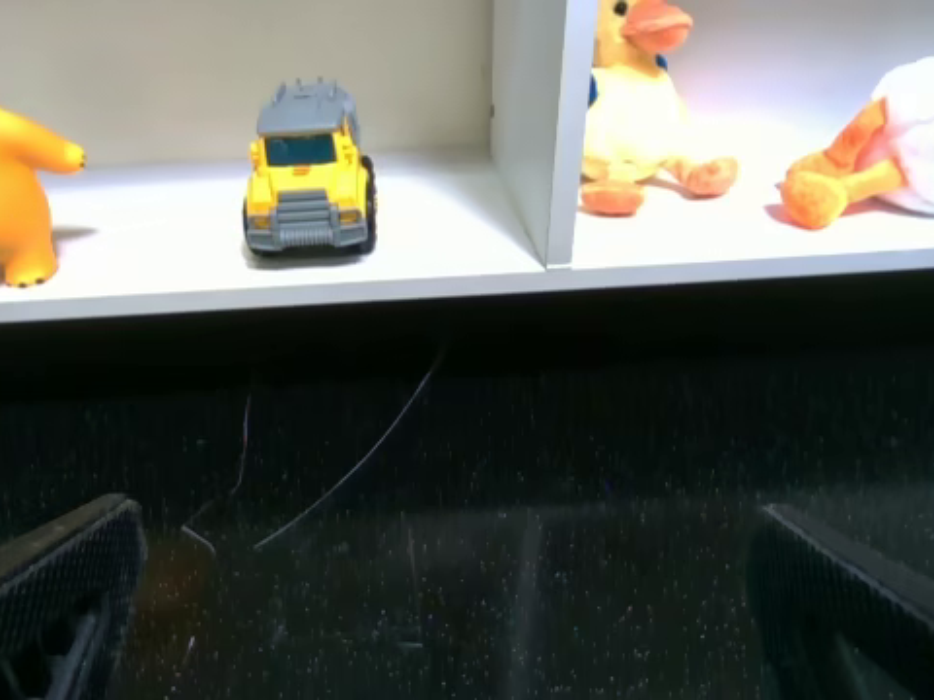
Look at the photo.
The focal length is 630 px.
How much up or down, in gripper terms, separates the jaws' aim from the yellow plush duck at column 635, row 117?
up: 34mm
To reach the yellow toy truck, how far do I go left or right, up or down, forward or back?
left: 57mm, up: 18mm, forward: 220mm
Determine if the end effector, advanced 100mm along its pointing direction, would still be short of the white plush duck at column 923, row 144. Answer yes or no.
yes
If I want the fingers aimed exactly at the white plush duck at column 923, row 144, how do I shift them without going forward?
right: 232mm, up: 29mm
Distance the end effector must still advance to draw even with the yellow plush duck at column 635, row 117?
approx. 313mm
Does the end effector need a leftward or rightward shift to align with the yellow plush duck at column 635, row 117?
right
